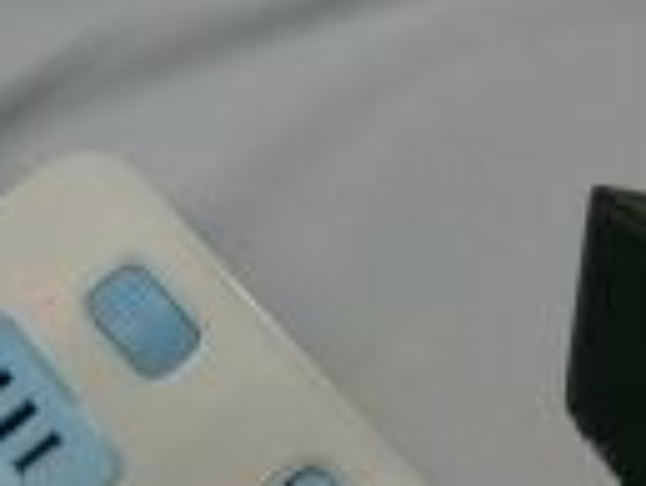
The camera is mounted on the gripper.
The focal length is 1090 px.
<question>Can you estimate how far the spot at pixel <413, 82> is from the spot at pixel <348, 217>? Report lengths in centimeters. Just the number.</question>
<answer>3.3</answer>
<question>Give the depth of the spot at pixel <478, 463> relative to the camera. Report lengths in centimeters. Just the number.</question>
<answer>19.9</answer>
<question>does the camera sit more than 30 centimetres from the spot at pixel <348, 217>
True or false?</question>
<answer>False</answer>
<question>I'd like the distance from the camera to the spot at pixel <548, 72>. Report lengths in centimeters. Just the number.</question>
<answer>22.9</answer>
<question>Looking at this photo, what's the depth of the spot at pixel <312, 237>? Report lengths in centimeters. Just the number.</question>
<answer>21.2</answer>
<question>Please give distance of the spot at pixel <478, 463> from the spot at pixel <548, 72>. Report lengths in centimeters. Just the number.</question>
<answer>8.2</answer>
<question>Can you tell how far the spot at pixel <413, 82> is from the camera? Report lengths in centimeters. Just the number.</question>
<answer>22.6</answer>
